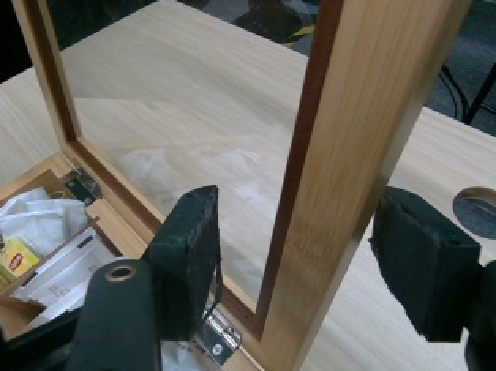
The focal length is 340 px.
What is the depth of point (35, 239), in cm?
22.3
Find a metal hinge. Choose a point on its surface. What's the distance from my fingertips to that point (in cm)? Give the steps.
Where the fingertips would meet: at (293, 207), depth ≈ 11.2 cm
Metal hinge: at (218, 340), depth ≈ 17.0 cm
Forward = object depth − fingertip depth = 17.0 − 11.2 = 5.8 cm
Right of the fingertips ≈ -3.2 cm
Down from the fingertips ≈ 6.9 cm
Total distance = √(forward² + right² + down²) = √(5.8² + (-3.2)² + 6.9²) = 9.6 cm
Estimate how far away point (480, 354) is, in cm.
6.4
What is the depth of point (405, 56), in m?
0.052
